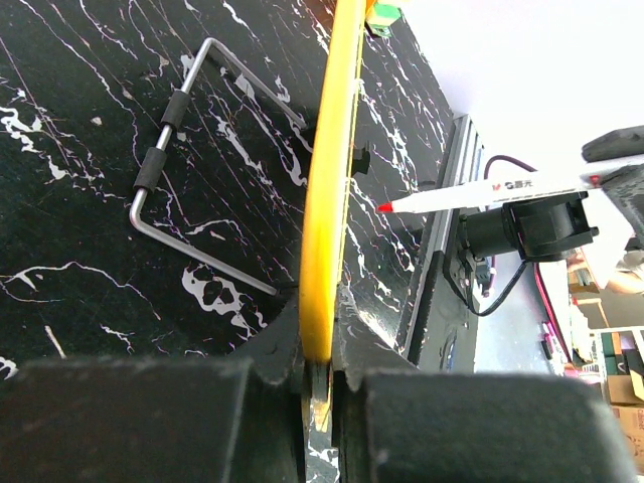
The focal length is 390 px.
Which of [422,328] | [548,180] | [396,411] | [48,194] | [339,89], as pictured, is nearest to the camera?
[396,411]

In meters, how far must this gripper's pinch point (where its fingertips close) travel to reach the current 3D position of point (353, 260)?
0.204

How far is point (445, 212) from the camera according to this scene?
0.535 meters

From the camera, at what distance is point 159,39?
244mm

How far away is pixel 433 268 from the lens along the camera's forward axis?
478 millimetres

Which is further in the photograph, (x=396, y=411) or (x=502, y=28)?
(x=502, y=28)

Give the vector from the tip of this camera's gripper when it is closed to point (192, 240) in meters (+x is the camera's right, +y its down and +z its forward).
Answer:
(-0.075, -0.022, 0.080)

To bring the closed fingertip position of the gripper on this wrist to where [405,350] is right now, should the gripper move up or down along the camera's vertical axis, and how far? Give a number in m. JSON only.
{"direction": "down", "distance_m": 0.088}

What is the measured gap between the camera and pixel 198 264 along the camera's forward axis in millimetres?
230

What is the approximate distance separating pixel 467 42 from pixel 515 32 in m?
0.072

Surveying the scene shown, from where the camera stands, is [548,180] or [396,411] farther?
[548,180]

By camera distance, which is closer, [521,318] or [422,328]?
[422,328]

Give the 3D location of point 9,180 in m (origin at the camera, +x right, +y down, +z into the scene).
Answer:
(-0.135, -0.028, 0.167)

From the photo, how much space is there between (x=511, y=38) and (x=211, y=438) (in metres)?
0.754

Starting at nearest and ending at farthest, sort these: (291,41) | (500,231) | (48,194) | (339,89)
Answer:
(339,89) → (48,194) → (291,41) → (500,231)

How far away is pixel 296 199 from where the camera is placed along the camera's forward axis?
1.014 feet

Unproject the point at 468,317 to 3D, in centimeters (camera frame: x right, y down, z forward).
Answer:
(19.0, 9.5, 51.3)

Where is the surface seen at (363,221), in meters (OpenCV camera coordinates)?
(0.039, -0.022, 0.379)

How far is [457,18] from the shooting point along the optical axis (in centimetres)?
62.2

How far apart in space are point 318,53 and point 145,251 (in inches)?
10.88

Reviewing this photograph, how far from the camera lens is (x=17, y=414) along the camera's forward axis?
0.031 m

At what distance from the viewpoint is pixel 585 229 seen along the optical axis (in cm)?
44.4

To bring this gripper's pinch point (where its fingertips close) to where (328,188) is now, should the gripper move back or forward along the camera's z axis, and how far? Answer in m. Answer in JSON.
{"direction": "back", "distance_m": 0.083}

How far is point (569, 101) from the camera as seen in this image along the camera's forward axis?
0.691 meters

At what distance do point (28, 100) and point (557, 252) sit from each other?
1.643 ft

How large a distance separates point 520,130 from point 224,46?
0.669m

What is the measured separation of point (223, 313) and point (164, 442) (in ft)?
0.695
